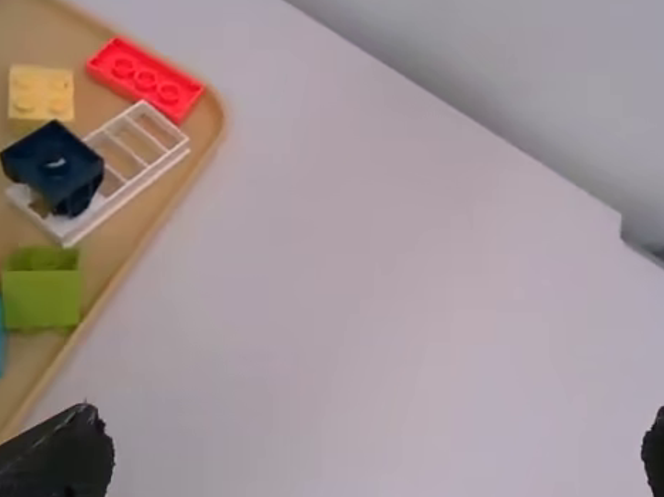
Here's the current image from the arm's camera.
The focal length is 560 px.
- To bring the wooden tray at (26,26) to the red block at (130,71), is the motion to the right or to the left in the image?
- Right
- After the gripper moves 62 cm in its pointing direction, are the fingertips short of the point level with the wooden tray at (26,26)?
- No
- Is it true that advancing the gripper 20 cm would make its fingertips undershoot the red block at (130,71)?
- Yes
